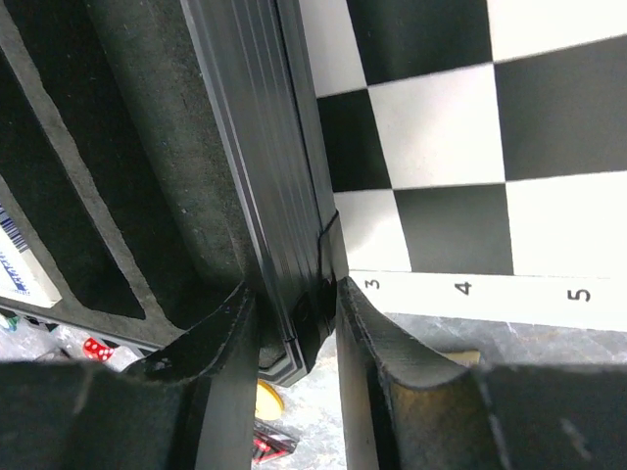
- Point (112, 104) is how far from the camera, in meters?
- 0.132 meters, roughly.
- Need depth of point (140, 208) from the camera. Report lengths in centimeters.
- That's 14.2 centimeters.
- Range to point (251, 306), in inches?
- Looks like 4.4 inches.
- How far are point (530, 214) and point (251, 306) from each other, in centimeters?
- 9.5 centimeters
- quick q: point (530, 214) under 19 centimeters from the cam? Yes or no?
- yes
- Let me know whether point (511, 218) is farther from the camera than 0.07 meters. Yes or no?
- yes
